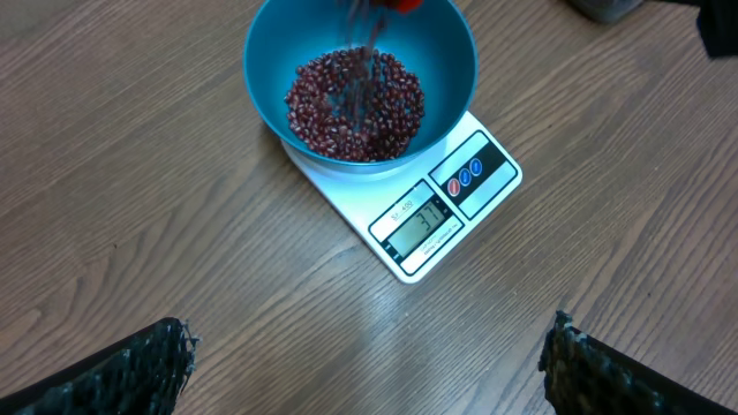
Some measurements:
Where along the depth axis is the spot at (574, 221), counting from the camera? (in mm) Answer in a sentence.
I'd estimate 348 mm.
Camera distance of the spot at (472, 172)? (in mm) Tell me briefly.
Estimated at 336 mm.
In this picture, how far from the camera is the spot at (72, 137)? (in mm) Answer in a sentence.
The depth is 349 mm.
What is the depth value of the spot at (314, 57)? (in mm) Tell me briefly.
Roughly 330 mm from the viewpoint.
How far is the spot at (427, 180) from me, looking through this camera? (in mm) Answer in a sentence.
It's roughly 330 mm from the lens.
